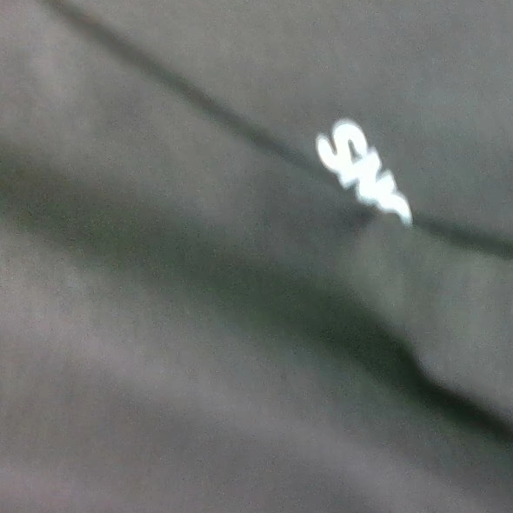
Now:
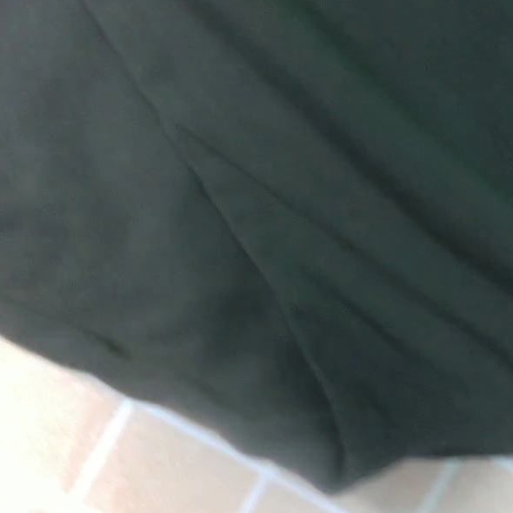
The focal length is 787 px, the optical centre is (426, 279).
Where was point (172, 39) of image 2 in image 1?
out of view
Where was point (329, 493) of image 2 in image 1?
out of view
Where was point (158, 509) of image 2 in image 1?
out of view
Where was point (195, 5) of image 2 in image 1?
out of view
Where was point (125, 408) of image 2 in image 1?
out of view
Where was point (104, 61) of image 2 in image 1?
out of view
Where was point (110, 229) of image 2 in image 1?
out of view
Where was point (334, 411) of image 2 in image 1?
out of view
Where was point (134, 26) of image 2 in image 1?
out of view
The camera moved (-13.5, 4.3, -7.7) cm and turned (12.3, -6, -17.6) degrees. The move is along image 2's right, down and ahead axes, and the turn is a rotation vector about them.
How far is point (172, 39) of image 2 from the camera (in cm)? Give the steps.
Match in image 1: out of view, so can't triangulate
Estimated depth ≈ 23.5 cm
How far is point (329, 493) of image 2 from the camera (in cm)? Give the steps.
Match in image 1: out of view, so can't triangulate
Estimated depth ≈ 24.3 cm
